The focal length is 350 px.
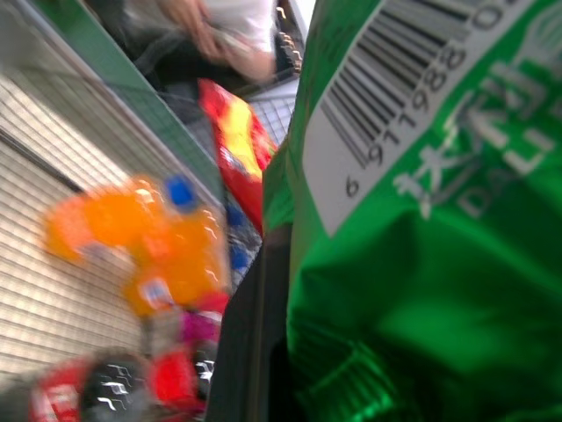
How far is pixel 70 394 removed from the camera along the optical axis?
21.0cm

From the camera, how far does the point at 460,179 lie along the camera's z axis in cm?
4.7

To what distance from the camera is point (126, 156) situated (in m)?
0.498

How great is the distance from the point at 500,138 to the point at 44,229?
0.382m

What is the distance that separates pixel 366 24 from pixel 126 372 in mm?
239

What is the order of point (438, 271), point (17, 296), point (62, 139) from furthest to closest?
point (62, 139) → point (17, 296) → point (438, 271)

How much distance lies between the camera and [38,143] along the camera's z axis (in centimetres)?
37.5

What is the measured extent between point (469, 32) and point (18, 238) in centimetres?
37.1

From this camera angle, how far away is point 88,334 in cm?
34.0

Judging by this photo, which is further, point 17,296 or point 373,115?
point 17,296

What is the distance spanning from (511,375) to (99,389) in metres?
0.234

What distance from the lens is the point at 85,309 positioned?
1.143ft

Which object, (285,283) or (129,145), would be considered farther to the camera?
(129,145)

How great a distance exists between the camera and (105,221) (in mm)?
306

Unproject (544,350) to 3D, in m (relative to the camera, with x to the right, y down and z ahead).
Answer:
(0.035, 0.019, 0.046)

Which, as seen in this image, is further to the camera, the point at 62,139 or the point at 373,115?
the point at 62,139

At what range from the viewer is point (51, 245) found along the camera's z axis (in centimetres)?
32.9

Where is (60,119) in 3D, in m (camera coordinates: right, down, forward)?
(-0.267, -0.112, 0.421)

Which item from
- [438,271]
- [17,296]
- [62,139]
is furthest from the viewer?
[62,139]

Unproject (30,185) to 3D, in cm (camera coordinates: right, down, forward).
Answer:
(-24.6, -2.6, 34.2)

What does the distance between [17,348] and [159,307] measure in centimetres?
13.9

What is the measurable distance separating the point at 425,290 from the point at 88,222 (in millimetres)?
317

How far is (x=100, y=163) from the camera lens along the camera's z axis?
46.9 cm
